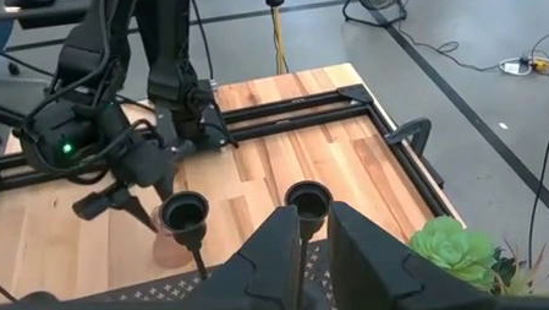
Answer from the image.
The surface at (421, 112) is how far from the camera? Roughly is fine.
2.1m
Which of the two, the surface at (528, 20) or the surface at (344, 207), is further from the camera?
the surface at (528, 20)
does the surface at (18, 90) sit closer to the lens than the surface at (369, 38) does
yes
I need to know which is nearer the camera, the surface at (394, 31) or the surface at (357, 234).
the surface at (357, 234)
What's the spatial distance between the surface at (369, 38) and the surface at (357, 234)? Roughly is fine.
2.7m
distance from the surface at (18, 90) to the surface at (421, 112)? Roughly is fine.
2.2m
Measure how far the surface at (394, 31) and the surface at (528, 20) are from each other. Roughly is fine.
1.0m
